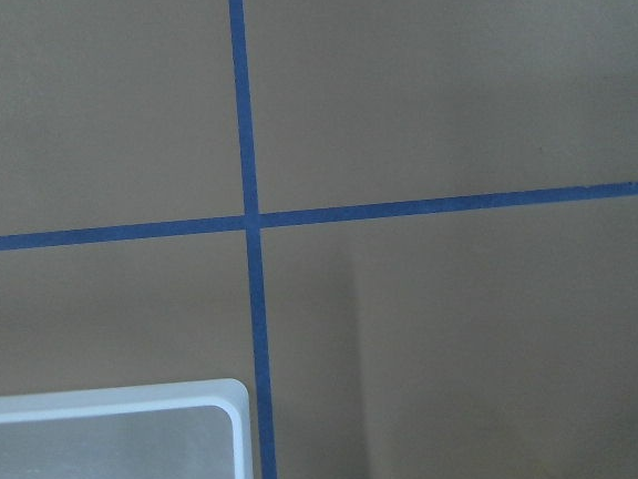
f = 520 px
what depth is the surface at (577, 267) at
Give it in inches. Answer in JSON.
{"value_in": 13.0}

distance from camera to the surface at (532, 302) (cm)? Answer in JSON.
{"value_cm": 32.3}

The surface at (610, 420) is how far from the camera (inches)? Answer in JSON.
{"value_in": 12.6}

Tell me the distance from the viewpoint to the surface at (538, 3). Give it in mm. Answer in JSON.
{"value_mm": 349}

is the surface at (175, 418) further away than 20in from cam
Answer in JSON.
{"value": false}

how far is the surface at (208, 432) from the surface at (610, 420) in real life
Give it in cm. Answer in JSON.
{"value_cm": 24.4}

